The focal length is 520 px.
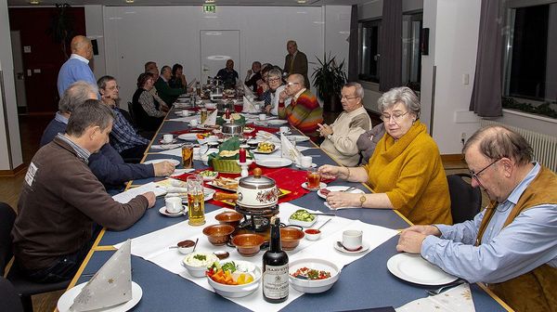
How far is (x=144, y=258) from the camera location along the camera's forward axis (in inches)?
78.3

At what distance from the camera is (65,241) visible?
8.22 feet

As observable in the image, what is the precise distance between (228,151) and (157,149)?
3.40 ft

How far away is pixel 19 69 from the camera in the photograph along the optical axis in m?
12.6

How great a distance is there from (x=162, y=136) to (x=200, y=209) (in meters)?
2.51

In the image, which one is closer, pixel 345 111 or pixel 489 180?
pixel 489 180

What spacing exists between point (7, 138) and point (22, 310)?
5.41 m

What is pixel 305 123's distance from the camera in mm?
5453

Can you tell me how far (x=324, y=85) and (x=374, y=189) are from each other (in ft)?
32.2

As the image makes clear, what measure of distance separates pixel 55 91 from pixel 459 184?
12.0 meters

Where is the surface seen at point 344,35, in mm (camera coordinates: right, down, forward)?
(1656, -2999, 13039)

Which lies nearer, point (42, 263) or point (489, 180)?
point (489, 180)

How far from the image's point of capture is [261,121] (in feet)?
19.5

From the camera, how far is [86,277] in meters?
1.84

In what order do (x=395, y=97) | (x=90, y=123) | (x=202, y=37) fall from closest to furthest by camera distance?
(x=90, y=123)
(x=395, y=97)
(x=202, y=37)

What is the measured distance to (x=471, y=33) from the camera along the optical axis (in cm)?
688

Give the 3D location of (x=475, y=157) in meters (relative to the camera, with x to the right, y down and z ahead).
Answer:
(0.71, 0.01, 1.89)

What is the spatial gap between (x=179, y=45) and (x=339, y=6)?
4.05 meters

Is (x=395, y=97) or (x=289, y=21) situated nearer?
(x=395, y=97)

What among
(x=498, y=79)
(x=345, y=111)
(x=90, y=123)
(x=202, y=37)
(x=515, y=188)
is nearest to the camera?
(x=515, y=188)

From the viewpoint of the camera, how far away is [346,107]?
439cm

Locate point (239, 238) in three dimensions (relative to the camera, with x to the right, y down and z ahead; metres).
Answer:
(-0.15, 0.31, 1.99)

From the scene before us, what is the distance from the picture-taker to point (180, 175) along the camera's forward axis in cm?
331
